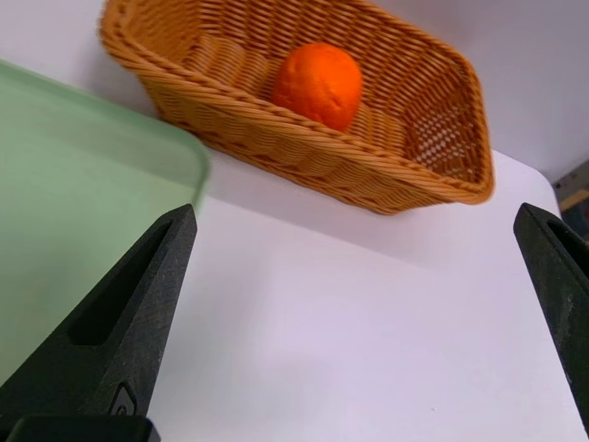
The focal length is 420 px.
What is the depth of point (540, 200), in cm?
49.8
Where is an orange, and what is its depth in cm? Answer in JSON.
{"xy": [318, 86], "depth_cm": 31.3}
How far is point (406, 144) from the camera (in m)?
0.422
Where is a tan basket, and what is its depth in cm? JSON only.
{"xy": [203, 49], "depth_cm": 37.3}
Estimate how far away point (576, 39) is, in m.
0.397
